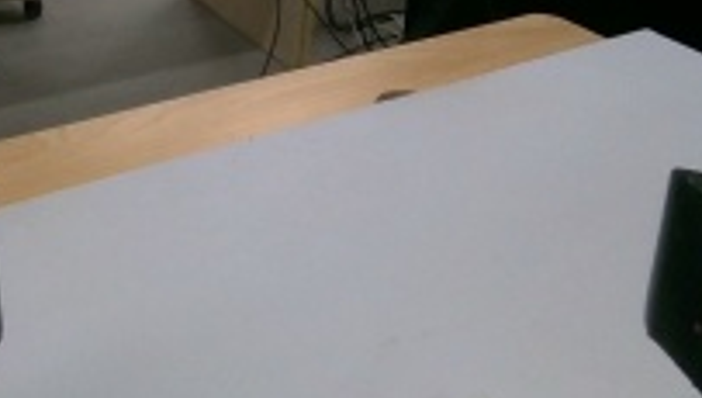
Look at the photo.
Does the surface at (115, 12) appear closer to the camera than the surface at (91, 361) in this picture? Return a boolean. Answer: false
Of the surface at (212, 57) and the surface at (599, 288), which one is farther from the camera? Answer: the surface at (212, 57)
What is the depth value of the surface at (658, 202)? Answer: approximately 46.1 centimetres
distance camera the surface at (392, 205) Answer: approximately 42.2 centimetres
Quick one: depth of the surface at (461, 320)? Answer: approximately 36.1 centimetres
